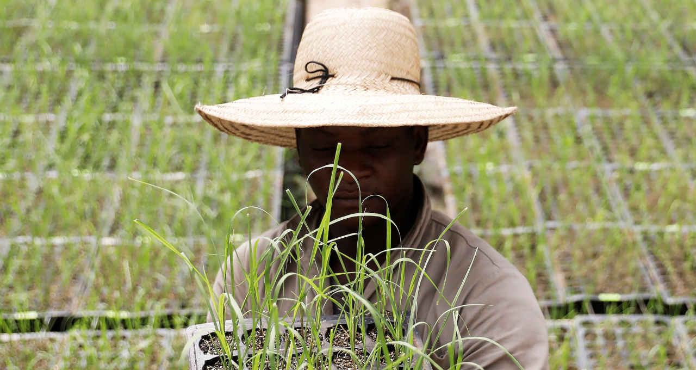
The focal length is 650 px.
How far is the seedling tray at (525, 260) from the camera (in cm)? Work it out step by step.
Endpoints: (499, 235), (558, 299)
Real span ≈ 31.9 cm
Apparent span = sqrt((558 - 499)^2 + (299 - 235)^2) = 87 px
Distance from the camera = focal length * real span / apparent span = 650 * 31.9 / 87 = 238.3 cm
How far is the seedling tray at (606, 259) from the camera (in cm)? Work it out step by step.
Endpoints: (552, 265), (645, 259)
Real span ≈ 34.0 cm
Apparent span = sqrt((645 - 552)^2 + (265 - 259)^2) = 93 px
Distance from the camera = focal length * real span / apparent span = 650 * 34.0 / 93 = 237.6 cm
